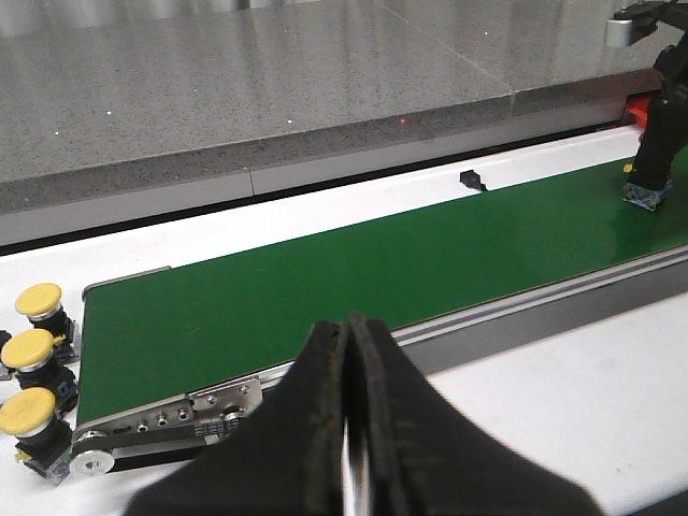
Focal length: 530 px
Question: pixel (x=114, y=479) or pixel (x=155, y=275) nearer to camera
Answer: pixel (x=114, y=479)

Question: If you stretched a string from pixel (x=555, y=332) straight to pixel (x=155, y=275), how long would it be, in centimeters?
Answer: 38.2

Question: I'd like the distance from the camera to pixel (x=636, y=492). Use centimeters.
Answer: 39.0

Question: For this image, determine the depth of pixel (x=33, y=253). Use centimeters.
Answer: 64.5

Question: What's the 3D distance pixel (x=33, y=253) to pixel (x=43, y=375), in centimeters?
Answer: 26.7

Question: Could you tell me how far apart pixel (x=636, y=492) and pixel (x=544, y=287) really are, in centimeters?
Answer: 16.5

